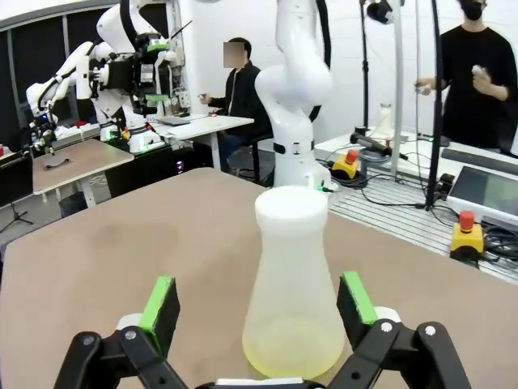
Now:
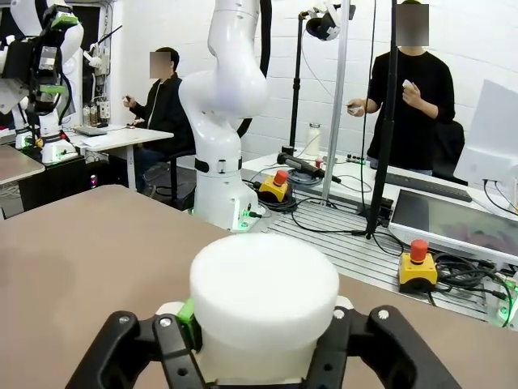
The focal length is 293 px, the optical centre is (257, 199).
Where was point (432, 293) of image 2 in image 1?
[479, 262]
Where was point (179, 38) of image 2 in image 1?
[249, 26]
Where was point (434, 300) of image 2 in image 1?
[480, 267]
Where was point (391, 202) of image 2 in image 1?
[452, 177]
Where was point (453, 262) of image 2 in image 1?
[504, 234]
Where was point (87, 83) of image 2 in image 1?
[164, 75]
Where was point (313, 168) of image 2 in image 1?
[383, 146]
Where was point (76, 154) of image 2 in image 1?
[163, 143]
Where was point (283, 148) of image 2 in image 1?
[356, 128]
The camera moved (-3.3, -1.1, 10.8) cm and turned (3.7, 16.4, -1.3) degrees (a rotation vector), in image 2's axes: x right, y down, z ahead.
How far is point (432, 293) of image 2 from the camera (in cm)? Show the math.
In image 1: (479, 262)
Lens distortion: too large to triangulate
Depth ≈ 53.0 cm
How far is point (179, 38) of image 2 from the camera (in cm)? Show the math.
In image 1: (249, 26)
Lens distortion: too large to triangulate
Depth ≈ 310.6 cm
